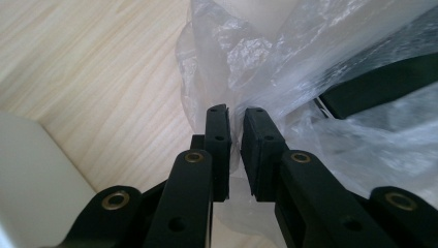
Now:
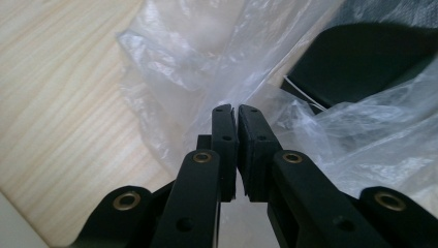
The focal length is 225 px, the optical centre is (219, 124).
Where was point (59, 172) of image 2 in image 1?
[140, 179]
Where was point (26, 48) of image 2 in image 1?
[105, 58]
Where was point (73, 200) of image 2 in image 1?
hidden
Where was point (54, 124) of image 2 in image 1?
[133, 134]
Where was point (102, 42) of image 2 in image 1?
[173, 53]
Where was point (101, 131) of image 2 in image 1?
[176, 143]
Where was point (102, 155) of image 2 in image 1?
hidden
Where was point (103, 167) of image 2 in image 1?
hidden
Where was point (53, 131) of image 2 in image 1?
[133, 141]
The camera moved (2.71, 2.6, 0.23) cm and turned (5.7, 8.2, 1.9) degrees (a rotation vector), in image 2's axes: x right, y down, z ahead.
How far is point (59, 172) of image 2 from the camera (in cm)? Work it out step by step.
In image 1: (140, 179)
Lens distortion: small
With the camera's turn undone = (140, 179) rotated by (-5.7, -8.2, -1.9) degrees = (101, 211)
Disparity in x = 101 − 59 = 42 px
Pixels from centre = 101 − 219 = -118 px
Depth = (focal length × move right − pixels from centre × move ahead) ÷ disparity = (225 × 2.71 − (-118) × 0.23) ÷ 42 = (609.75 − (-27.14)) ÷ 42 = 636.89 ÷ 42 = 15.2 cm
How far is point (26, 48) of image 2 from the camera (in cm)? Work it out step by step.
In image 1: (105, 58)
Lens distortion: small
With the camera's turn undone = (105, 58) rotated by (-5.7, -8.2, -1.9) degrees = (63, 82)
Disparity in x = 63 − 26 = 37 px
Pixels from centre = 63 − 219 = -156 px
Depth = (focal length × move right − pixels from centre × move ahead) ÷ disparity = (225 × 2.71 − (-156) × 0.23) ÷ 37 = (609.75 − (-35.88)) ÷ 37 = 645.63 ÷ 37 = 17.4 cm
